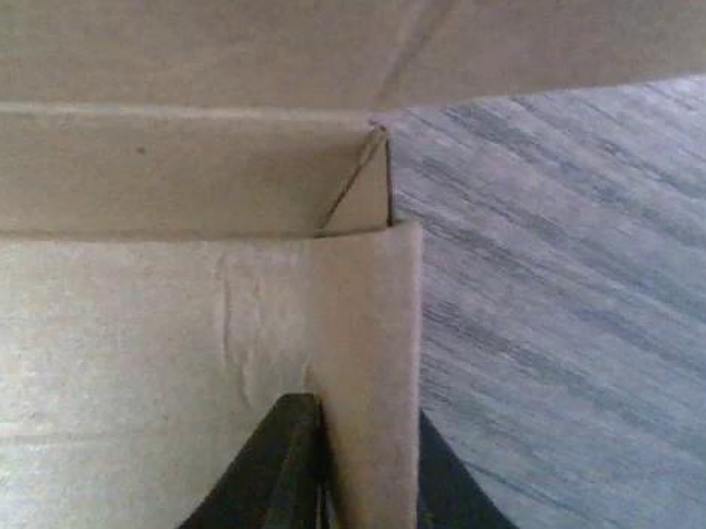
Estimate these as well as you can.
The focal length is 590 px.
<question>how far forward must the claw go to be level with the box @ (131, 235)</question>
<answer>1.7 cm.</answer>
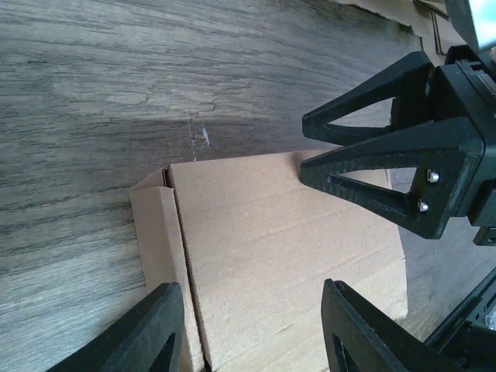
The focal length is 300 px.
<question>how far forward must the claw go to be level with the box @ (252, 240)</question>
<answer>5.2 cm.</answer>
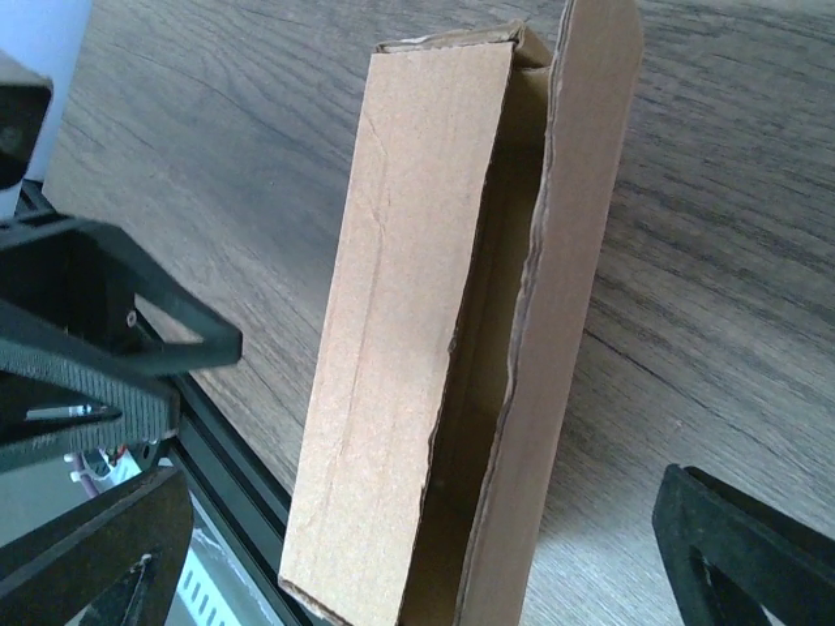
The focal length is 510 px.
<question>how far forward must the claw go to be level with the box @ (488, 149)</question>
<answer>6.9 cm.</answer>
